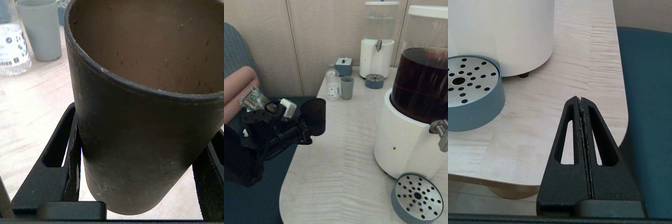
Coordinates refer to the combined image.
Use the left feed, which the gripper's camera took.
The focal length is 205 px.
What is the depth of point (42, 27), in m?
0.407
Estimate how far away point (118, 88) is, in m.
0.073
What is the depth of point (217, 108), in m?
0.076
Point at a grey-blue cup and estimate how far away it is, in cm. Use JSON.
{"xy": [41, 29], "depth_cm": 40.8}
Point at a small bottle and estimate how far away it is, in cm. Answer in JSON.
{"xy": [3, 43], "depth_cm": 37.4}
